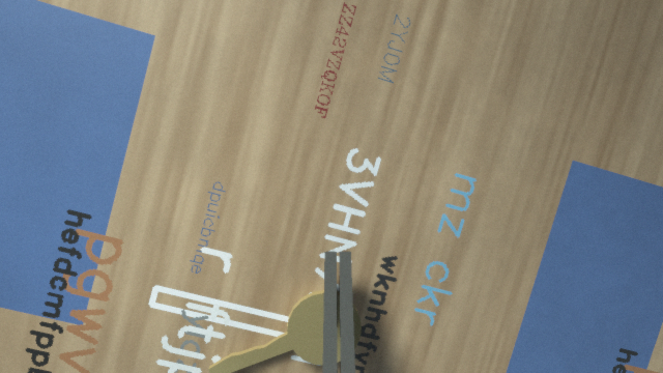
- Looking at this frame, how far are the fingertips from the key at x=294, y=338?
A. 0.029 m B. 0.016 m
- A.
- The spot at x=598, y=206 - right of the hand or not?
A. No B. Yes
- B.
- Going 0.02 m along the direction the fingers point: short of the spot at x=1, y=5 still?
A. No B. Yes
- B.
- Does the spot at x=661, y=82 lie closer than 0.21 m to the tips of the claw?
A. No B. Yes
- B.
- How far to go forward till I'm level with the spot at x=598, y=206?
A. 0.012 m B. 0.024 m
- B.
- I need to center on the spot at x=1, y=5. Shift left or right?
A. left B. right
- A.
